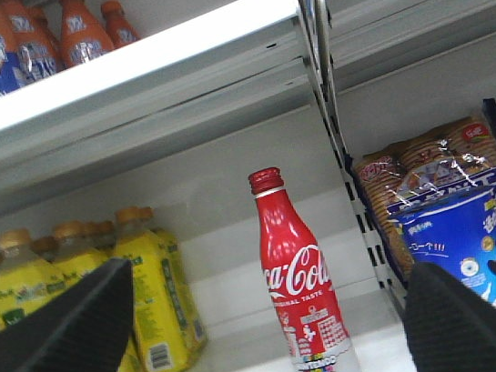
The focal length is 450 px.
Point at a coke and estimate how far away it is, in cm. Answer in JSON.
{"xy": [301, 295], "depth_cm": 36.3}
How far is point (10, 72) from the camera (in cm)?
43.0
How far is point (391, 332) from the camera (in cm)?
44.2
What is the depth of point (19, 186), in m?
0.554
